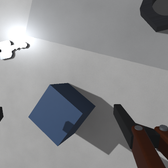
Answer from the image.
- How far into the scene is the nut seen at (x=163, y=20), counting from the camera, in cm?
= 15.3
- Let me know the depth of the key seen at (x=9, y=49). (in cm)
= 23.0
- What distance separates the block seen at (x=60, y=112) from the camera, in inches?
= 6.5
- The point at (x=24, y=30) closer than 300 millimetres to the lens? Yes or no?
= Yes
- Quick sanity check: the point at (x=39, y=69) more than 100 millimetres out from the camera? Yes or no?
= Yes
